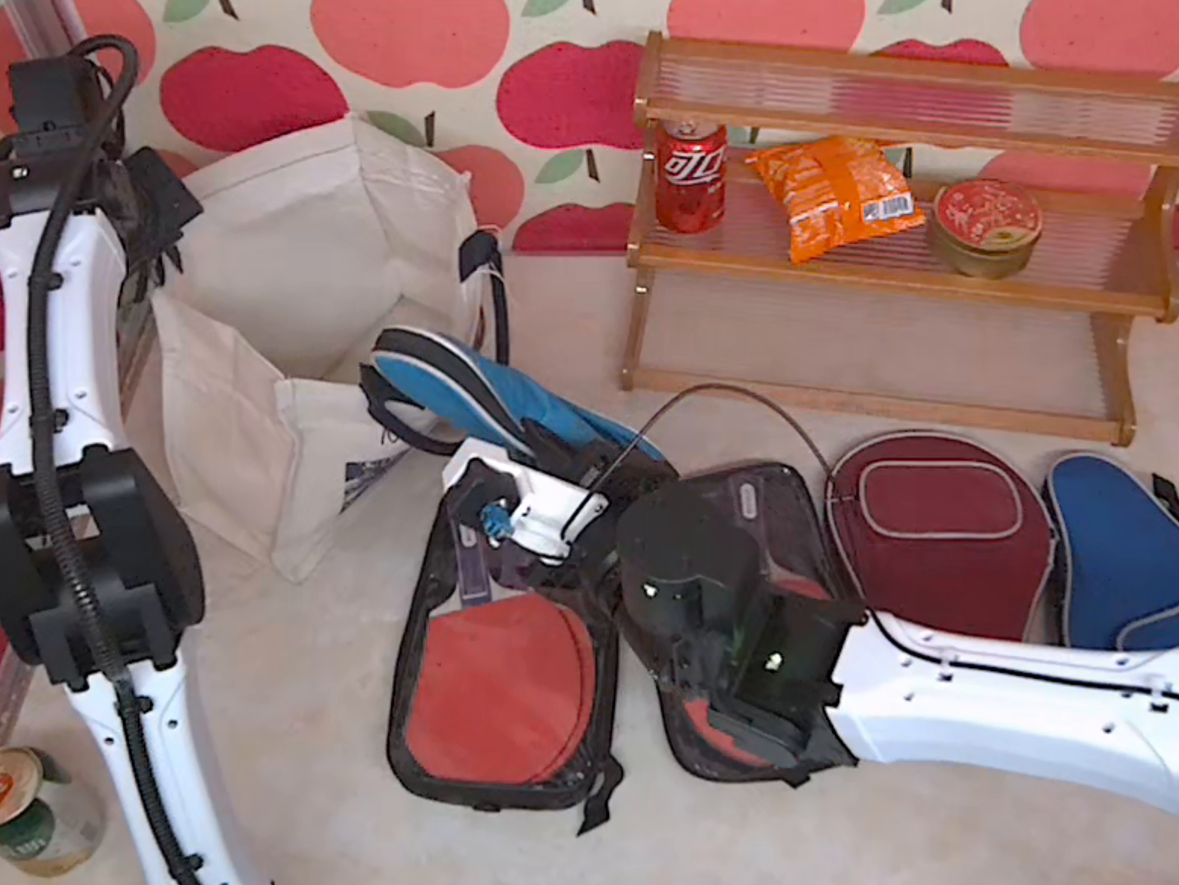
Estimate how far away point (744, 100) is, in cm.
113.1
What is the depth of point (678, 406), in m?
0.62
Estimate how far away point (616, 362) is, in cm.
113.1
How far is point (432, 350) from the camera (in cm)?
68.7
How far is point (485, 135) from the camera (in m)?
1.15
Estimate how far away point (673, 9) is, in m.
1.05
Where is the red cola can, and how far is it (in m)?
(690, 153), 0.964 m
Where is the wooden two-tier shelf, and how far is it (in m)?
(863, 175), 1.014 m
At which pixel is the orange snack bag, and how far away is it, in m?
(831, 194), 1.005 m
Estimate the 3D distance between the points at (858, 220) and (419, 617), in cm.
52.6
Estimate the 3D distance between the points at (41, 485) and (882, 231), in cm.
72.8
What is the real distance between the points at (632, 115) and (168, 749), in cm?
59.0
